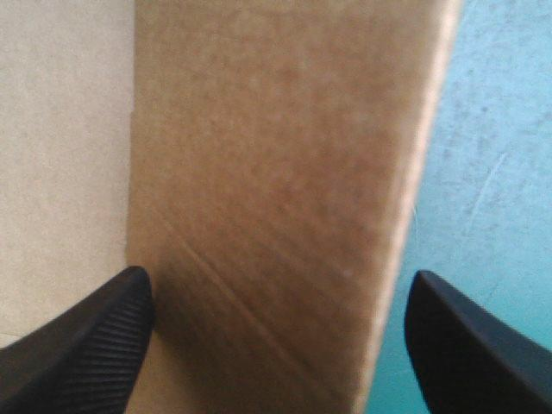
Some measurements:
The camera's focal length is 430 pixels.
the point at 100,216 distance from lens ... 17 cm
point-to-point distance the point at 32,358–the point at 62,125 ... 11 cm
less depth (the point at 32,358 vs the point at 46,272) ... the point at 32,358
the point at 216,349 depth value ... 10 cm
Euclidean distance the point at 210,291 to the point at 100,216 ... 9 cm
the point at 533,215 rearward offset from the point at 210,291 ... 6 cm
the point at 62,125 distance to camera ... 16 cm
